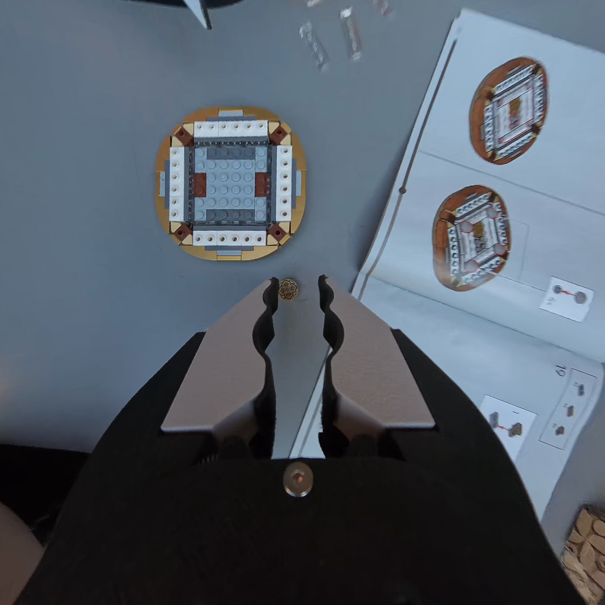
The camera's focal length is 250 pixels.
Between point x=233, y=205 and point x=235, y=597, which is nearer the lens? point x=235, y=597
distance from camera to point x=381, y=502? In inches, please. about 1.9 inches
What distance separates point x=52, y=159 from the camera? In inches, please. about 7.4 inches
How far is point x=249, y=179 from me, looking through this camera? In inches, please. about 6.5 inches
